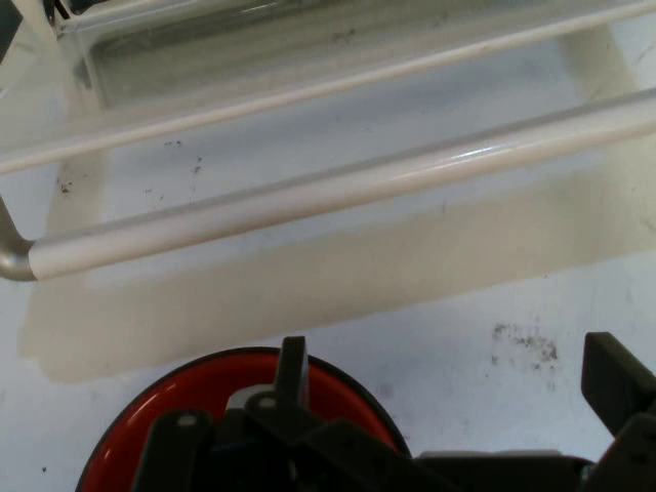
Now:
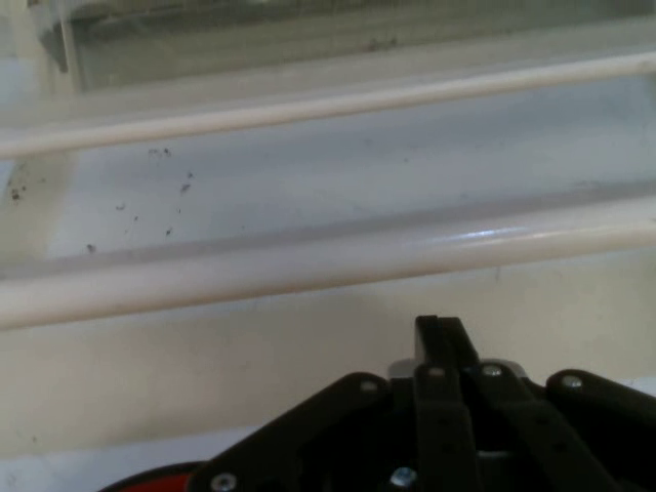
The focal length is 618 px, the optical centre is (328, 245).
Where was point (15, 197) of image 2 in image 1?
[64, 191]
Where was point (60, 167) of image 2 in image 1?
[96, 164]
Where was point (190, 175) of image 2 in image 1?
[199, 159]
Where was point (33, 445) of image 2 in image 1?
[106, 369]
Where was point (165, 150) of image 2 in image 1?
[177, 141]
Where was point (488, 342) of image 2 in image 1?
[438, 258]
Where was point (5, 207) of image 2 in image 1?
[57, 199]
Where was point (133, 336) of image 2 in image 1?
[171, 284]
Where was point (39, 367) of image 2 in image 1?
[103, 314]
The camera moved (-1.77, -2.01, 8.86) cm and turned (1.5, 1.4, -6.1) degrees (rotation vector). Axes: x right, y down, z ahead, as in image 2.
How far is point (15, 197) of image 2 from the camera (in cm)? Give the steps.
In image 1: (64, 191)
Lens distortion: small
Corrected for the turn = (64, 191) rotated by (-1.5, -1.4, 6.1) degrees = (53, 178)
Disparity in x = 53 - 15 = 38 px
Pixels from centre = 53 - 328 = -275 px
Depth = (focal length * move right - pixels from centre * move ahead) / disparity = (618 * (-1.77) - (-275) * 8.86) / 38 = (-1093.86 - (-2436.5)) / 38 = 1342.64 / 38 = 35.3 cm
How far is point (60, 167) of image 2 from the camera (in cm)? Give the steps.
In image 1: (96, 164)
Lens distortion: small
Corrected for the turn = (96, 164) rotated by (-1.5, -1.4, 6.1) degrees = (89, 155)
Disparity in x = 89 - 60 = 29 px
Pixels from centre = 89 - 328 = -239 px
Depth = (focal length * move right - pixels from centre * move ahead) / disparity = (618 * (-1.77) - (-239) * 8.86) / 29 = (-1093.86 - (-2117.54)) / 29 = 1023.68 / 29 = 35.3 cm
